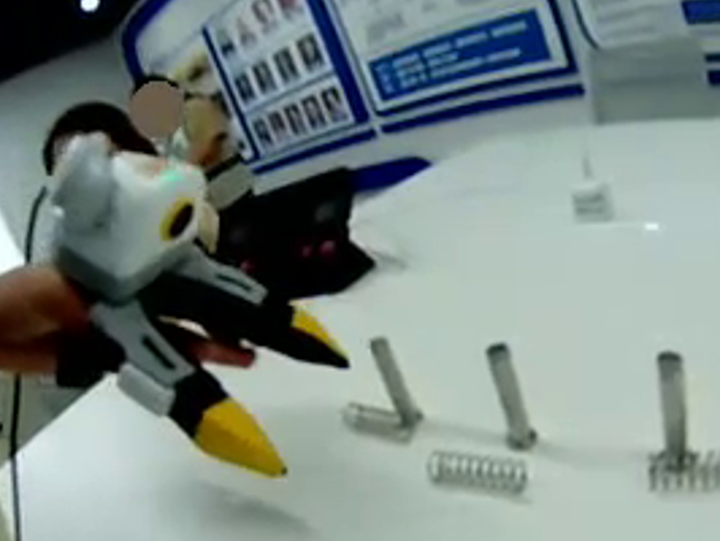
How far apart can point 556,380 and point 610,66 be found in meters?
1.913

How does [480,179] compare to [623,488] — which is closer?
[623,488]

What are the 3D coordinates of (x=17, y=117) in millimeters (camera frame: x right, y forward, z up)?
(-2669, 3832, 1398)

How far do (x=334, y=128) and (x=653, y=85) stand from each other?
1897 millimetres

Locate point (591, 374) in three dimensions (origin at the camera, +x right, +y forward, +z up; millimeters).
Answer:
(136, 312, -57)

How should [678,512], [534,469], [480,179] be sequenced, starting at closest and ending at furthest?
[678,512] → [534,469] → [480,179]

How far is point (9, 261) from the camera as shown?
378.3 centimetres

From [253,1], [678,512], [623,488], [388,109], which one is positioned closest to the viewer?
[678,512]

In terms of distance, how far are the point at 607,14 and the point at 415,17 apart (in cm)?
92.1

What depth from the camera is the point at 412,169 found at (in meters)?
3.035

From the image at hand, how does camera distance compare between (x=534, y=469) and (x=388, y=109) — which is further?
(x=388, y=109)

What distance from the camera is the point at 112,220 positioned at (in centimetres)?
26.6

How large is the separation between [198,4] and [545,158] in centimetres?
333.1

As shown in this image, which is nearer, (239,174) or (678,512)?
(678,512)

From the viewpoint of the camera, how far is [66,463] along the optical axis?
0.508m

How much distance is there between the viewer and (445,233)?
0.682 m

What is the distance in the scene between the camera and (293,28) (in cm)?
305.8

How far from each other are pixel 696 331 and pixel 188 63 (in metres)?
4.110

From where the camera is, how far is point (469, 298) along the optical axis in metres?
0.479

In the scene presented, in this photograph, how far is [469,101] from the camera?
8.502 feet

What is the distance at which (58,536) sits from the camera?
0.380m

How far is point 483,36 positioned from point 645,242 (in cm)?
218.7

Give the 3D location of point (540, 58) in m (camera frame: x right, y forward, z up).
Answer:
(0.715, 2.238, 0.948)
